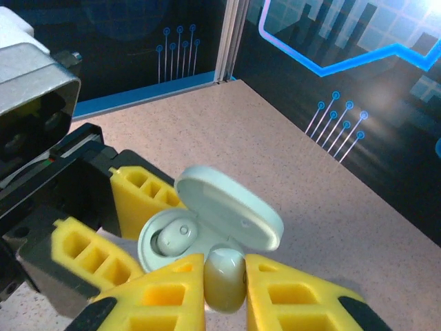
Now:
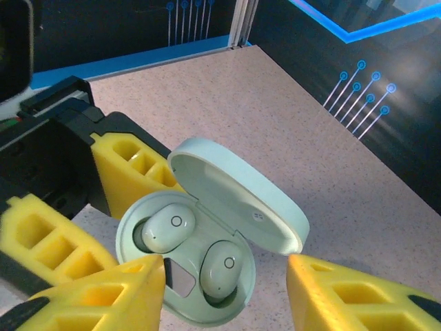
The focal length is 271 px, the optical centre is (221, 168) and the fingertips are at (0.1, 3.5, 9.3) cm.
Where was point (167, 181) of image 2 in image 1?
[170, 202]
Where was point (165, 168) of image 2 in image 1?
[168, 191]
